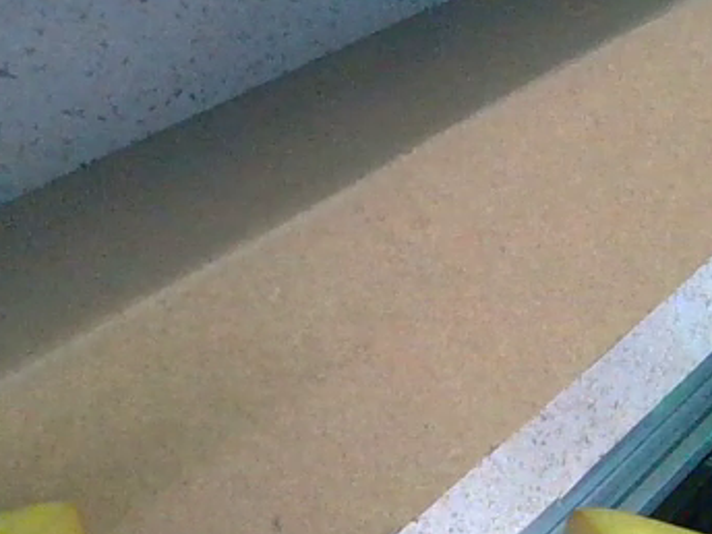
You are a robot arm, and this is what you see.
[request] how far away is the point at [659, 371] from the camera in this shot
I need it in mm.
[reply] 452 mm.
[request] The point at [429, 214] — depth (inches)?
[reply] 5.0 in.
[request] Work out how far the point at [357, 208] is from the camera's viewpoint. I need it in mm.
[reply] 119 mm.
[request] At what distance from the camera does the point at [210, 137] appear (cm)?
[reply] 21.5 cm.
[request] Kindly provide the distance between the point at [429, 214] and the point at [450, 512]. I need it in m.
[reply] 0.265 m.
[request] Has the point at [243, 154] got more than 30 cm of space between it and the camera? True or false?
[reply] False.
